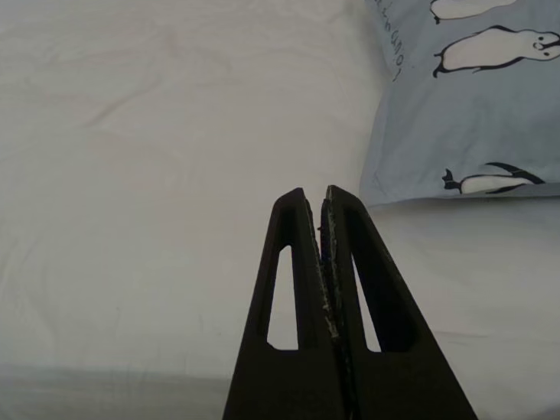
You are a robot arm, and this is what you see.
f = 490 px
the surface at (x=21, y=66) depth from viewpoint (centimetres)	77.9
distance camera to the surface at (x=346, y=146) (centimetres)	57.2
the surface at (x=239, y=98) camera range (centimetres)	67.4
